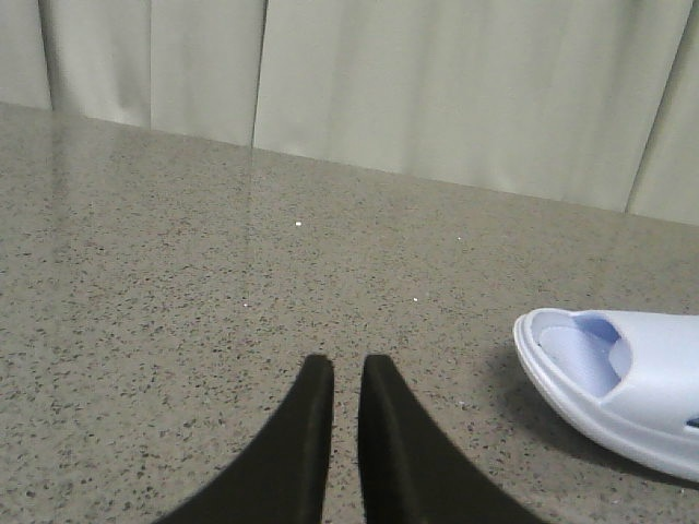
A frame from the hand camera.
- Does point (347, 360) sit beyond the 100mm mark from the camera? Return a boolean.
- True
- Tell me the distance between the camera and point (557, 206). Report lengths in mm.
- 601mm.
- What's the camera depth reading for point (551, 195) in mm?
- 625mm.
